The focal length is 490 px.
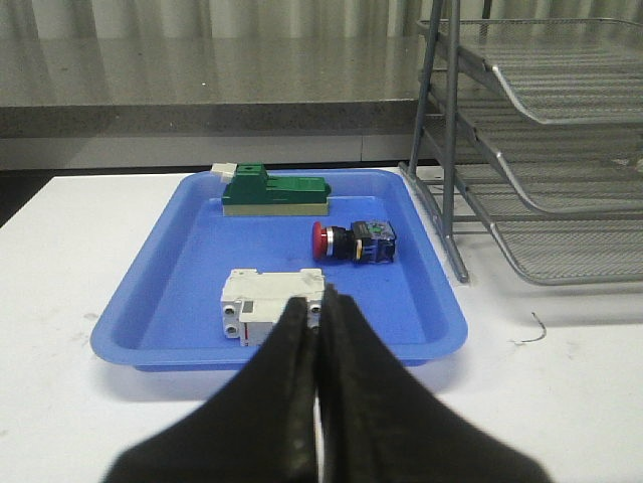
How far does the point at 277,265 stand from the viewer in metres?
0.464

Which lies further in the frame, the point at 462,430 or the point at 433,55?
the point at 433,55

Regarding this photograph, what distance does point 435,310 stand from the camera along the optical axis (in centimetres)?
37.0

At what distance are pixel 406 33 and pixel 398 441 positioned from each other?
1.236 m

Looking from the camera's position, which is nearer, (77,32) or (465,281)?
(465,281)

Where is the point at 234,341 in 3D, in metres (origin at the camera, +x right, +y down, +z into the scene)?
(-0.065, 0.091, 0.369)

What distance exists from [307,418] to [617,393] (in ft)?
1.090

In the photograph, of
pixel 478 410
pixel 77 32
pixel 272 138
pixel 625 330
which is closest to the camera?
pixel 478 410

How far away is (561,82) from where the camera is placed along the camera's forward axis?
458mm

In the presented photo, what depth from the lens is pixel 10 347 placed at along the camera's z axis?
1.211 feet

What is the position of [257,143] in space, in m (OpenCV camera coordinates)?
(-0.088, -0.103, 0.669)

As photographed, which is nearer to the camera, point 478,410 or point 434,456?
point 434,456

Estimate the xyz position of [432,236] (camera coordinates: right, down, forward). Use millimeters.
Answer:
(115, 18, 513)

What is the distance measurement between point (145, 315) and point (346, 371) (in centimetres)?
33.8

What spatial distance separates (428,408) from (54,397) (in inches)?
12.98

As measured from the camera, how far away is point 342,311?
0.109 m

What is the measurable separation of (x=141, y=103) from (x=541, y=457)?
58.0 cm

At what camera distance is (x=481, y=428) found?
12.03 inches

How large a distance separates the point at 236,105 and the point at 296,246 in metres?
0.242

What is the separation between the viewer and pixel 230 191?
53.9cm

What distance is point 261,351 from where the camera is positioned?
0.093 meters

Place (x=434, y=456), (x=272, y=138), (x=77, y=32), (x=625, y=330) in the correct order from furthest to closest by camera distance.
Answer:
(x=77, y=32) > (x=272, y=138) > (x=625, y=330) > (x=434, y=456)

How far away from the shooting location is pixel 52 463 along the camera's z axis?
0.284 m
